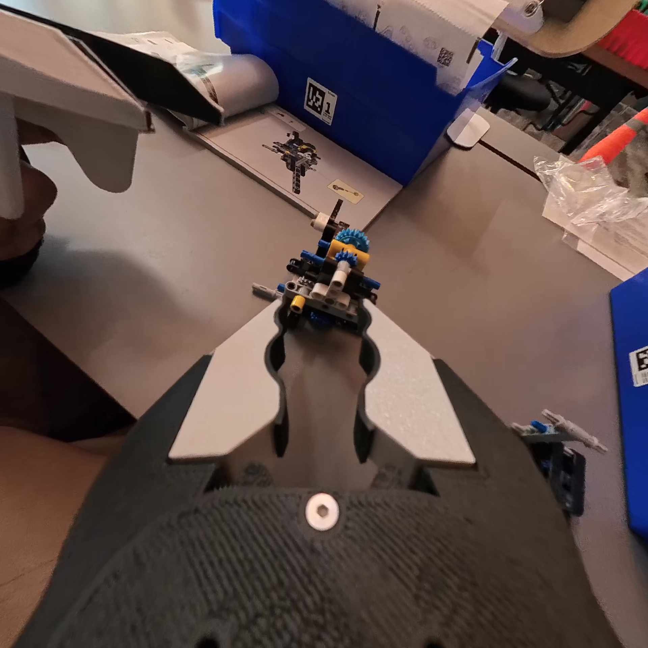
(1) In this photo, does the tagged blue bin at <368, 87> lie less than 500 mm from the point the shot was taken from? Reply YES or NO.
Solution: YES
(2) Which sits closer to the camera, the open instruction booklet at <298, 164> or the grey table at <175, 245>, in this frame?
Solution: grey table
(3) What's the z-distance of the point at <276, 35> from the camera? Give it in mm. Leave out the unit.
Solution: 282
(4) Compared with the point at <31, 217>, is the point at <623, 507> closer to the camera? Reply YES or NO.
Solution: NO
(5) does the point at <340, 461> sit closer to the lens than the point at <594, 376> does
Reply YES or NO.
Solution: YES
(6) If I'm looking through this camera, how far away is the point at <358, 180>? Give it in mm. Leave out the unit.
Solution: 297
